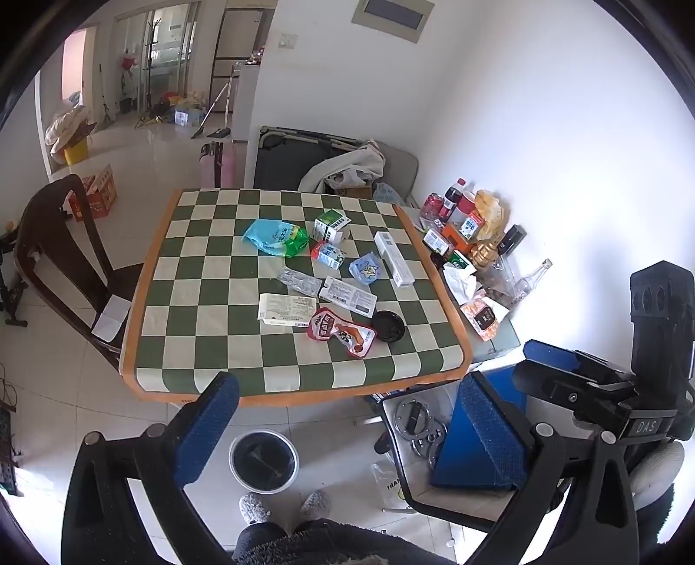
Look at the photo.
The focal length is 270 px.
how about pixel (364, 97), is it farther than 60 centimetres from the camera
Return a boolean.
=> true
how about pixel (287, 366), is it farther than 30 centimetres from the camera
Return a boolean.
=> true
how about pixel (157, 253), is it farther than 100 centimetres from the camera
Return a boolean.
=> false
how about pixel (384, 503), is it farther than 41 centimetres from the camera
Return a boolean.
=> true
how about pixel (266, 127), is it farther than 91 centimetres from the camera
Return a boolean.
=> true
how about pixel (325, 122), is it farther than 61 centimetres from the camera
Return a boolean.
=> true
